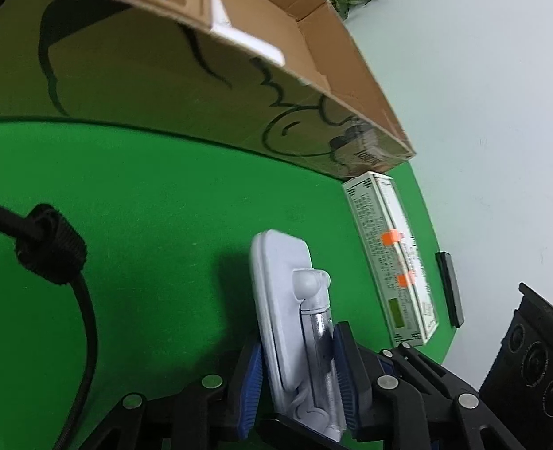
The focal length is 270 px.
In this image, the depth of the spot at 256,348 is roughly 10.1 centimetres.
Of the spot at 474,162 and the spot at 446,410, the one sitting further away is the spot at 474,162.
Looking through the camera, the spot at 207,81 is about 11.1 centimetres away.
